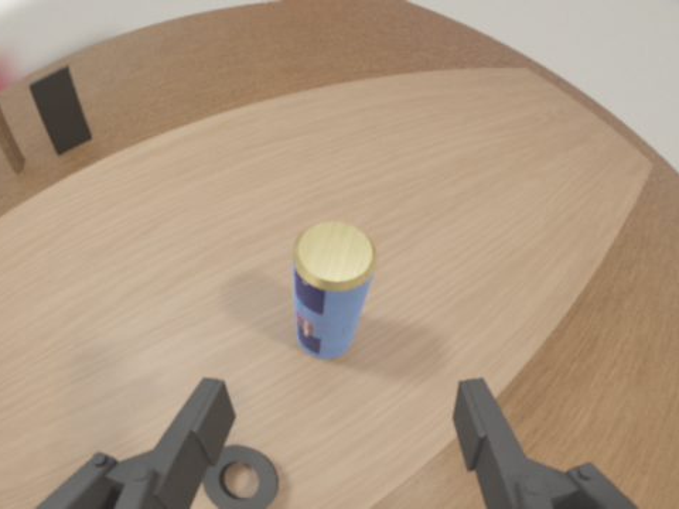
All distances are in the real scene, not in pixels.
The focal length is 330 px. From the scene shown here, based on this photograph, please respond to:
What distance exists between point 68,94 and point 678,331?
3.468 meters

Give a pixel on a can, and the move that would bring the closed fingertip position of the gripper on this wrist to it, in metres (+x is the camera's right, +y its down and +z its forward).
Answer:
[330, 284], offset (-0.005, -0.032, 0.086)

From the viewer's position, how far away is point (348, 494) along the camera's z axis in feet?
0.727

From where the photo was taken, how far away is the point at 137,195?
15.39 inches

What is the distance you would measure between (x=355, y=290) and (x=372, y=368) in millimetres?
130

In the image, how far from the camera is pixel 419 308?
1.090 feet

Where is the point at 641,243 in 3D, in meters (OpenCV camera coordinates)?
(1.821, -0.065, 1.403)

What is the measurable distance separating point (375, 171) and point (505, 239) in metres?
0.204

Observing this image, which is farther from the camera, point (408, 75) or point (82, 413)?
point (408, 75)

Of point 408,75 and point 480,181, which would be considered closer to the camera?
point 480,181

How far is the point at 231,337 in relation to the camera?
29.6 centimetres

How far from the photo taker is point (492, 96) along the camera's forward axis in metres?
0.694

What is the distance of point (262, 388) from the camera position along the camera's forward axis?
0.271m

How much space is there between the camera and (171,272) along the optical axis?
0.330 meters

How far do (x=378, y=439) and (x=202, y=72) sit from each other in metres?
2.470

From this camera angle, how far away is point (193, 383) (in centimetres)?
26.5

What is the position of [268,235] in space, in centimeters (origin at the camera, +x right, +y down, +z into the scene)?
(-8.2, -2.2, 37.1)

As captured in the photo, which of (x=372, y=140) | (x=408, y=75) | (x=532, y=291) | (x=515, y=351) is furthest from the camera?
(x=408, y=75)
